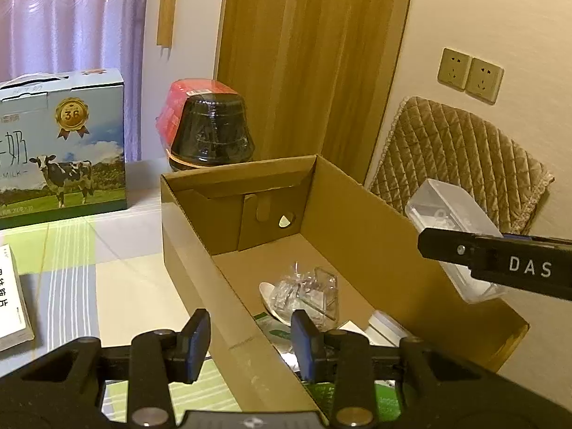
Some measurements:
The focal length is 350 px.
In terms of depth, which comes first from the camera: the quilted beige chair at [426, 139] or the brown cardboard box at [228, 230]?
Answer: The brown cardboard box
